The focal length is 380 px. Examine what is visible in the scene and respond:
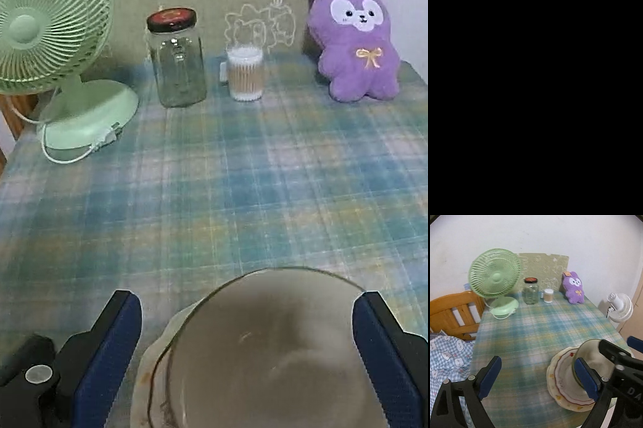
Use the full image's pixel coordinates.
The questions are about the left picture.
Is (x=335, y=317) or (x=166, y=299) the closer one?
(x=335, y=317)

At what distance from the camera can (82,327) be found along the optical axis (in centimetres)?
34.0

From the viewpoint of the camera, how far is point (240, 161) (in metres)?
0.47

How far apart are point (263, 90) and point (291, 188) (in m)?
0.22

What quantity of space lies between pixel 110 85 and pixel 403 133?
18.40 inches

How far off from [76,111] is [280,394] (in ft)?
1.65

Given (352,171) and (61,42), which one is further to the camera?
(352,171)

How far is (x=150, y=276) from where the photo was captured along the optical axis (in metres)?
0.37

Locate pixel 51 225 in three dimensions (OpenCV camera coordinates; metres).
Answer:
(-0.197, 0.014, 0.431)

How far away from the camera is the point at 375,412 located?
0.16 meters

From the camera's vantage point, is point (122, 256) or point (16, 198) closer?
point (122, 256)

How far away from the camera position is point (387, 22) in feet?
1.65

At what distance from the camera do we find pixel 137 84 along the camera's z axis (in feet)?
2.05

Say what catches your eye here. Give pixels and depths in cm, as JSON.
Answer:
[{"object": "pale bowl", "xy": [280, 369], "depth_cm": 20.0}, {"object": "dark lid", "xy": [171, 21], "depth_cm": 46.8}, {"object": "table", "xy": [310, 179], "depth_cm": 44.1}, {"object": "purple plush rabbit", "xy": [356, 42], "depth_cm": 49.4}, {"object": "green desk fan", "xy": [32, 24], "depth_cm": 34.2}]

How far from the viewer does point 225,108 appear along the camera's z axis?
21.69 inches

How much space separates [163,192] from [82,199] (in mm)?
103

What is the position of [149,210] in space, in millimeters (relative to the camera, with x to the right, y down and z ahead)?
(-74, -4, 431)

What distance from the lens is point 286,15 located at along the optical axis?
0.58 metres
